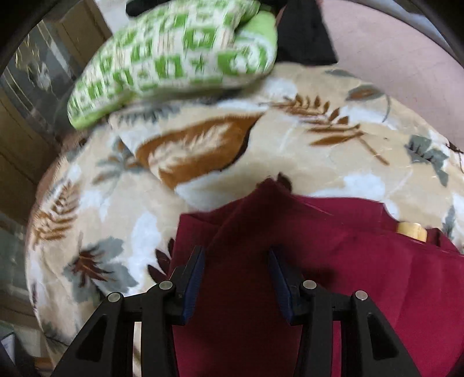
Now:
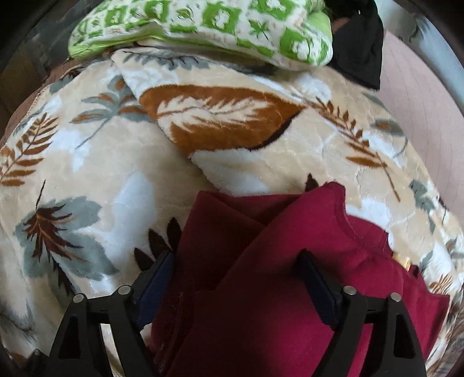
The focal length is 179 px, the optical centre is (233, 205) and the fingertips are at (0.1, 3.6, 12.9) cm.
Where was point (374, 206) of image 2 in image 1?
[361, 180]
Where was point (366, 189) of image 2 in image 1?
[345, 166]
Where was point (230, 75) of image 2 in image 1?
[198, 111]
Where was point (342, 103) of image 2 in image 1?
[310, 90]
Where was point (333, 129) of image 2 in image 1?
[292, 123]
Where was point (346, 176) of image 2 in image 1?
[319, 161]
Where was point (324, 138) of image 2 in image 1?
[283, 135]
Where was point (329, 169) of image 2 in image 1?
[299, 162]
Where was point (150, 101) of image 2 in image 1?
[142, 155]
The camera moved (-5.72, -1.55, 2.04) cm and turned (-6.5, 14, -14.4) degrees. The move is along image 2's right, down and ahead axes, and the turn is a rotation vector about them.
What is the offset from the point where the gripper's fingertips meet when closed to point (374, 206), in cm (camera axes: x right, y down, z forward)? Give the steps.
In image 1: (361, 180)
Lens distortion: too large to triangulate
Estimated depth: about 14.4 cm
Right of the camera: about 14.7 cm
Down from the camera: about 0.1 cm
From the fingertips = (right, down, depth) - fingertips = (14.7, 0.1, 14.4) - (0.1, 3.6, 12.9) = (14.6, -3.5, 1.5) cm
Between the fingers? no
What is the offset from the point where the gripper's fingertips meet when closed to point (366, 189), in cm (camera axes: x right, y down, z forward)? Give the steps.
In image 1: (345, 166)
Lens distortion: too large to triangulate
Estimated depth: about 14.4 cm
Right of the camera: about 13.6 cm
Down from the camera: about -1.6 cm
From the fingertips = (right, down, depth) - fingertips = (13.6, -1.6, 14.4) - (0.1, 3.6, 12.9) = (13.5, -5.2, 1.5) cm
Between the fingers? no
